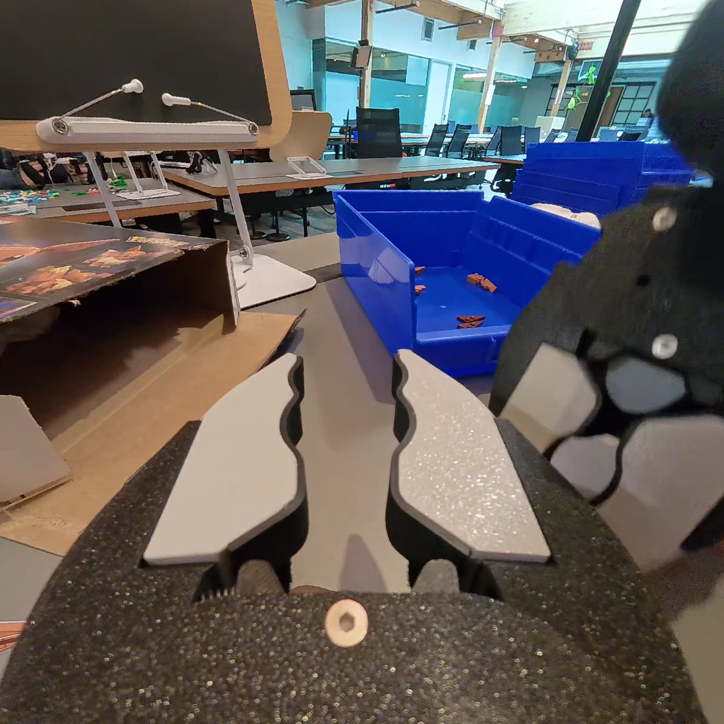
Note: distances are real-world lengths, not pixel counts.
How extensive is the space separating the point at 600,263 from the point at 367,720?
5.72 inches

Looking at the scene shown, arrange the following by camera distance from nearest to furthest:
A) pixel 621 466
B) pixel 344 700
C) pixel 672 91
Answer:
pixel 344 700
pixel 672 91
pixel 621 466

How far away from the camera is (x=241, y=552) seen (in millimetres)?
61

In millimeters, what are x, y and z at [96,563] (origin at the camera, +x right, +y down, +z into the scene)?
(-46, 35, 57)

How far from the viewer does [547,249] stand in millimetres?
398

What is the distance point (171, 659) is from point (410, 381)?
8.3 centimetres

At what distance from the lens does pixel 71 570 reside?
5.6 cm

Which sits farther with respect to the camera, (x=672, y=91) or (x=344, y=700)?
(x=672, y=91)

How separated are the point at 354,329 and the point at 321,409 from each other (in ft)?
0.43

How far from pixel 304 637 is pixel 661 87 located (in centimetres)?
10.3

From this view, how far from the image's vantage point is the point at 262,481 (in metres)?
0.07

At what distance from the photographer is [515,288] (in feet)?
1.46

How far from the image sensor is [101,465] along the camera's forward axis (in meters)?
0.20

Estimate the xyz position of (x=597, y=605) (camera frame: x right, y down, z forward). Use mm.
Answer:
(36, 38, 54)

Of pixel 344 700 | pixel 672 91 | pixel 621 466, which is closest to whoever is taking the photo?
pixel 344 700

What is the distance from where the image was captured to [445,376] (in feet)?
0.36

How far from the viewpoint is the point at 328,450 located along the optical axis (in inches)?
9.03

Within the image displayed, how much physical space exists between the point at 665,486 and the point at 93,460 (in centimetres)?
27.5

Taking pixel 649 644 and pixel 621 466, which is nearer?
pixel 649 644

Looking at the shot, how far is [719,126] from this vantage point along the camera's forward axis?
5.9 centimetres

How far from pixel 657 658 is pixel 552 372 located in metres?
0.10

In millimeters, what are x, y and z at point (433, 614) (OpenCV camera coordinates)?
(10, 36, 49)

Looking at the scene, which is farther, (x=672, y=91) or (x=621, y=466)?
(x=621, y=466)
